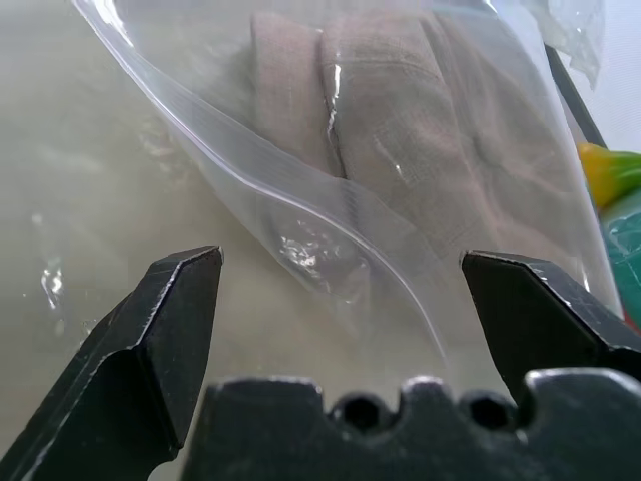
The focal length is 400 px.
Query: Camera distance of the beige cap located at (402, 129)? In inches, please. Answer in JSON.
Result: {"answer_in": 6.1}
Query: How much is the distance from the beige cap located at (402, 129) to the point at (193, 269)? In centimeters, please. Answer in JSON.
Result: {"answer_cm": 10.8}
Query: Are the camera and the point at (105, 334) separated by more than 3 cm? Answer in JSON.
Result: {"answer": true}
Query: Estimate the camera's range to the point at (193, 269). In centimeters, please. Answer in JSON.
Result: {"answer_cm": 8.0}
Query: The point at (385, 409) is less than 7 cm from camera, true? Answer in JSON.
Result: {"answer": true}
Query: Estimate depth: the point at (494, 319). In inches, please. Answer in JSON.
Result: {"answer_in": 3.4}
